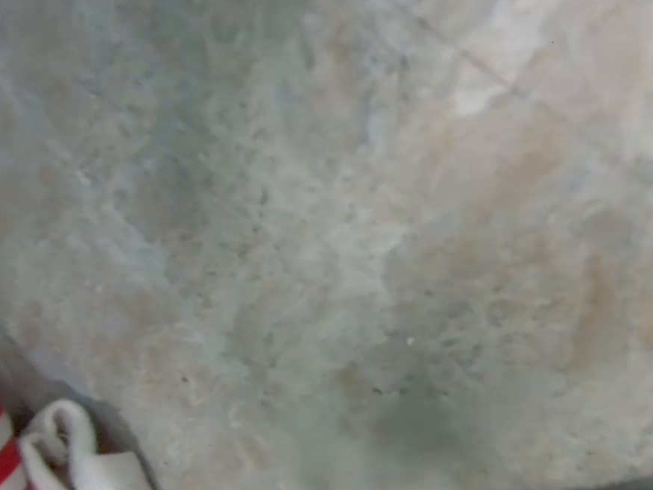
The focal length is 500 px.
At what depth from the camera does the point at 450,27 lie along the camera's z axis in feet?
0.209

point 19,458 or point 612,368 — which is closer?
point 612,368

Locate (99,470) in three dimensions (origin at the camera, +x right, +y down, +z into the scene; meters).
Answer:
(-0.051, 0.050, 0.123)

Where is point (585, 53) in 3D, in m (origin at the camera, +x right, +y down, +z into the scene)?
(0.030, -0.021, 0.056)

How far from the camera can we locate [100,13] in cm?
9.1

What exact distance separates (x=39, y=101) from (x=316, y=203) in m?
0.057

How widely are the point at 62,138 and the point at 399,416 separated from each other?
7.8 cm

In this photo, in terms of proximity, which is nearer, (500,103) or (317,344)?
(500,103)

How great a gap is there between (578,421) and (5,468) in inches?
4.89

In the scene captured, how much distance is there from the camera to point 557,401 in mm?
71

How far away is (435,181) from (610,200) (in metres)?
0.023

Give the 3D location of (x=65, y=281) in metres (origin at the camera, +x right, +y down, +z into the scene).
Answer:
(-0.054, 0.008, 0.120)

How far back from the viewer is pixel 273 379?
9.9cm

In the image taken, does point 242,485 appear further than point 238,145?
Yes

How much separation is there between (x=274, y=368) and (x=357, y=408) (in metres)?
0.018

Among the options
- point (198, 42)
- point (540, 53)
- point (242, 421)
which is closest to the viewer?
point (540, 53)

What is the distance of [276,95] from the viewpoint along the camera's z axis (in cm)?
7.9

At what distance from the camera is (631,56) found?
0.054 metres

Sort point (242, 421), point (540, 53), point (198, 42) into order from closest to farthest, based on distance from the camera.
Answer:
point (540, 53) → point (198, 42) → point (242, 421)

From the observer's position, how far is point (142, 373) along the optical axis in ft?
0.388

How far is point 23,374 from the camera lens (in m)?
0.142

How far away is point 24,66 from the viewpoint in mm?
103
